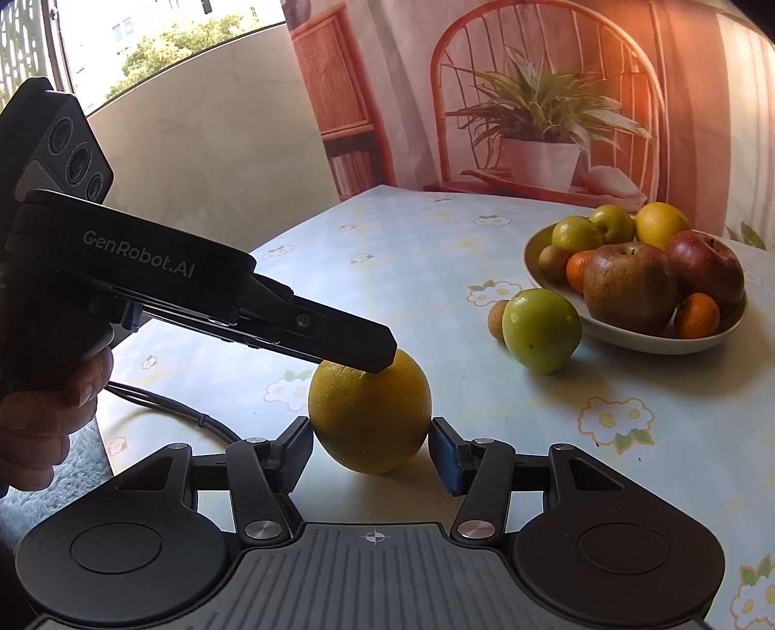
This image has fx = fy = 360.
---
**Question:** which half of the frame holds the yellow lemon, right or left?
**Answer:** right

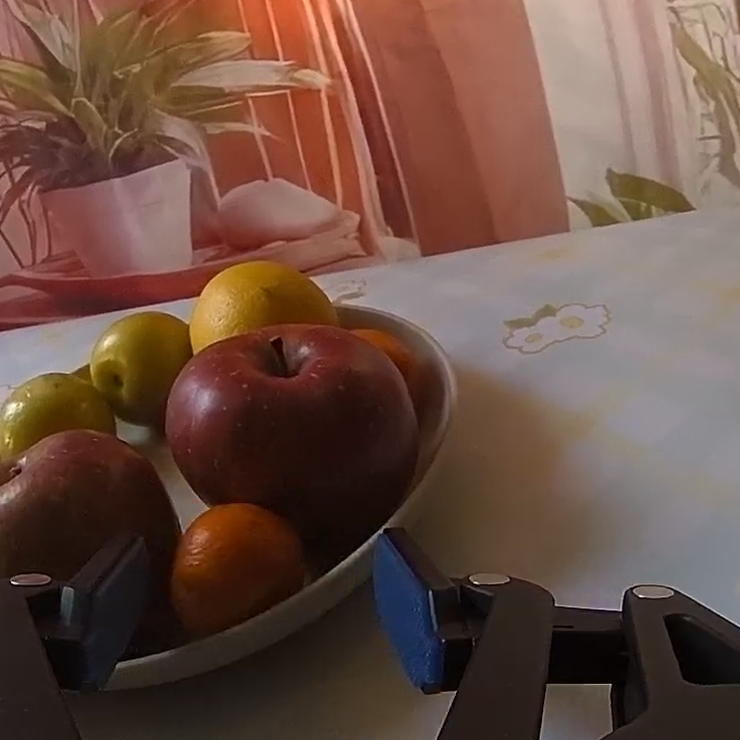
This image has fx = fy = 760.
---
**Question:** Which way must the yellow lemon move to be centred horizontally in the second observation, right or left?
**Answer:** right

